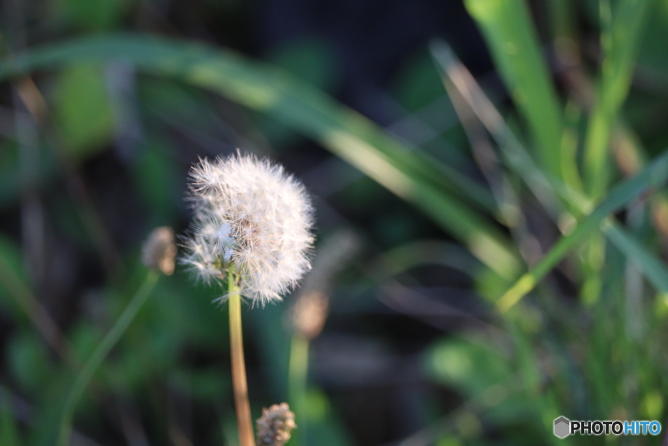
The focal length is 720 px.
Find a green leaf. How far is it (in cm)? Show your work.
Location: (83, 110)
Endpoints: (79, 63), (87, 157)
Apparent size = √((87 − 79)² + (157 − 63)²) = 94 px
True size ≈ 4.2 cm
Depth = focal length × true size / apparent size = 720 × 4.2 / 94 = 32.2 cm
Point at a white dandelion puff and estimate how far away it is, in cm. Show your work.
Location: (249, 226)
Endpoints: (216, 159), (280, 300)
Apparent size = √((280 − 216)² + (300 − 159)²) = 155 px
True size ≈ 3.8 cm
Depth = focal length × true size / apparent size = 720 × 3.8 / 155 = 17.7 cm
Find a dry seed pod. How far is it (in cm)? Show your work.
Location: (310, 313)
Endpoints: (304, 337), (316, 290)
Apparent size = √((316 − 304)² + (337 − 290)²) = 49 px
True size ≈ 1.3 cm
Depth = focal length × true size / apparent size = 720 × 1.3 / 49 = 19.1 cm
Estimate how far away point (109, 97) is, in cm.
32.6
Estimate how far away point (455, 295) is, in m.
0.321
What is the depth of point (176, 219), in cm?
32.7
